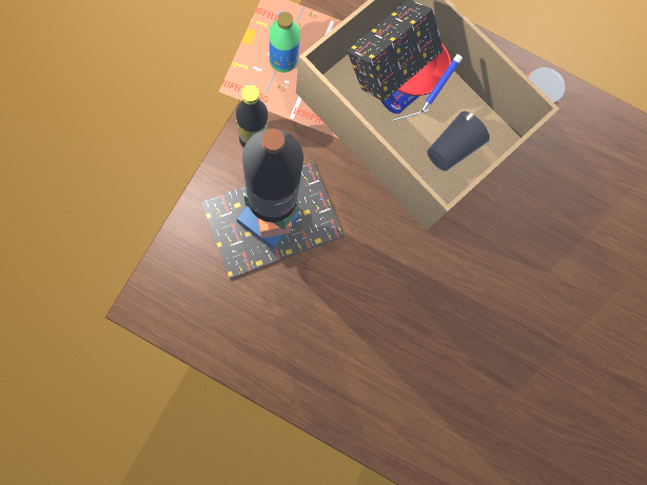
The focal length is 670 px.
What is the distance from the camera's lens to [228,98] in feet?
7.085

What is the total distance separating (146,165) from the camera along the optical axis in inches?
82.56

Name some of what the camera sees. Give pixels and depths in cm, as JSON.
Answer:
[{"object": "book", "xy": [252, 249], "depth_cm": 134.2}, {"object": "cup", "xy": [458, 141], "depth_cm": 134.6}, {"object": "marker", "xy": [443, 81], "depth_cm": 130.8}, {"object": "box", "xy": [395, 49], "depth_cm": 123.2}]

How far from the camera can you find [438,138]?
1.368m

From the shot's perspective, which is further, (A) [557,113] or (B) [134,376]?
(B) [134,376]

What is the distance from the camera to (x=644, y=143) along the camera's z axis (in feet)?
4.797

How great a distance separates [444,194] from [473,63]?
27.2 cm

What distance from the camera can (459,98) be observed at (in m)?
1.446

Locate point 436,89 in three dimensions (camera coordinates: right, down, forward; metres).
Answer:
(0.220, -0.298, 1.313)

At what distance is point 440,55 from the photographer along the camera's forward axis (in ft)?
4.479

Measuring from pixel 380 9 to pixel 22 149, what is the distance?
50.65 inches

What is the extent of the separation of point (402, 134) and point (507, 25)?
1.101 m

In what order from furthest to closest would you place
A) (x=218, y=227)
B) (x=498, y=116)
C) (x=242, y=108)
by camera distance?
1. (x=498, y=116)
2. (x=218, y=227)
3. (x=242, y=108)

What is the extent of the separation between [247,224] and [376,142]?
298mm

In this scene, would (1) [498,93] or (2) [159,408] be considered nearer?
(1) [498,93]

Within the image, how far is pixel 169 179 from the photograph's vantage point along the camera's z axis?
2094 millimetres

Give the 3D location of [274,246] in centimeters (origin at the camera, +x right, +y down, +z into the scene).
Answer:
(-9.6, 0.8, 131.4)

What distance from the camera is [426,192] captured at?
4.057 ft
